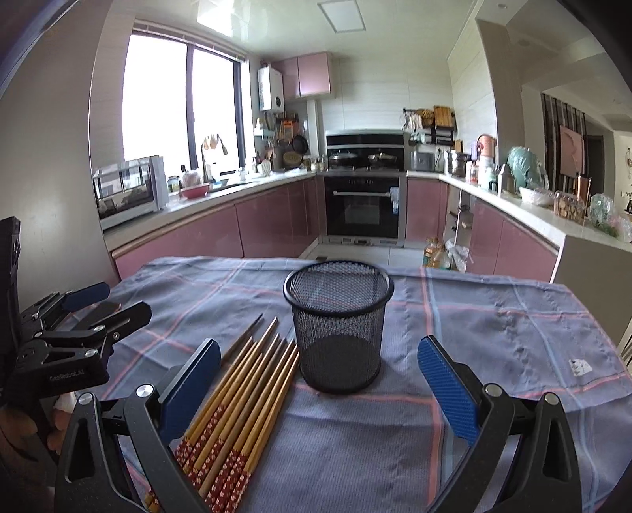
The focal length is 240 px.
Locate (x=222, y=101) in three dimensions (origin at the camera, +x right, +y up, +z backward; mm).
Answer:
(-916, 1678, -1794)

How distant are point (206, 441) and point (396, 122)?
3.047m

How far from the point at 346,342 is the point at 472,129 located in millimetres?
2439

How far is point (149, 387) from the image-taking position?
63 millimetres

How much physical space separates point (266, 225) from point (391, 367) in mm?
1450

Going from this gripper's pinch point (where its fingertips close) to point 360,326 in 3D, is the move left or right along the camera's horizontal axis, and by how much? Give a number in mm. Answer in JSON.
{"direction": "right", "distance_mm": 30}

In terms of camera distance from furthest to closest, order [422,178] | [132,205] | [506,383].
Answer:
[422,178]
[132,205]
[506,383]

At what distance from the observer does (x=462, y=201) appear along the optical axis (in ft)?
4.687

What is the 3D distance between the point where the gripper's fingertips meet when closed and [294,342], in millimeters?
152

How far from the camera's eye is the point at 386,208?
2.300 meters

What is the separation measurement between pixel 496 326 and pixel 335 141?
280.7 cm

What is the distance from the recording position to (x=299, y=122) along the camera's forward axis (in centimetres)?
259.9

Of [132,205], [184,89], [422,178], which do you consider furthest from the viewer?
[422,178]

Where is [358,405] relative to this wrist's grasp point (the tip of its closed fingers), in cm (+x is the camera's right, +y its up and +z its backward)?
(3.5, -7.9, -5.8)

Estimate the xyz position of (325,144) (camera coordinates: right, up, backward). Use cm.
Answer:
(10.2, 154.4, -261.0)

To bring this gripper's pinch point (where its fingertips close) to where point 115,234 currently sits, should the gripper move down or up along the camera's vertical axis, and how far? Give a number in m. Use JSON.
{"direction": "up", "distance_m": 0.160}

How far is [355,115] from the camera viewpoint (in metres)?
2.418

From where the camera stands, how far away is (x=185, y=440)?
147 mm

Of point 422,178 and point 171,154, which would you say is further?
point 422,178

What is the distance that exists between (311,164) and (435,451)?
287.4 centimetres

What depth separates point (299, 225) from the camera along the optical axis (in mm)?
2097

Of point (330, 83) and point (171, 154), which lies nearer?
point (171, 154)

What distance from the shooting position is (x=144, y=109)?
1029 millimetres

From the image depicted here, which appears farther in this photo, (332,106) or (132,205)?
(332,106)

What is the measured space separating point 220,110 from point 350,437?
8.345 feet

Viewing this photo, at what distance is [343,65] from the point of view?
212.5 centimetres

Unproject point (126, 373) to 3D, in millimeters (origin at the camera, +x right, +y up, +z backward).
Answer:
(-233, -123, -210)
